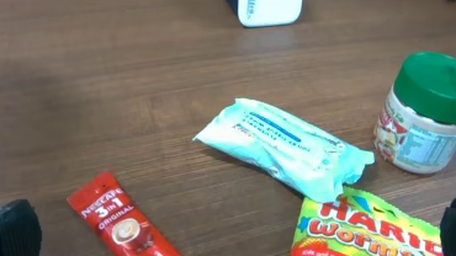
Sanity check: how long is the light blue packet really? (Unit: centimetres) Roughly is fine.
12 centimetres
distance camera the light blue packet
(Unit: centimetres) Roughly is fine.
32 centimetres
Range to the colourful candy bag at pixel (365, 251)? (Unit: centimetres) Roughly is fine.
24 centimetres
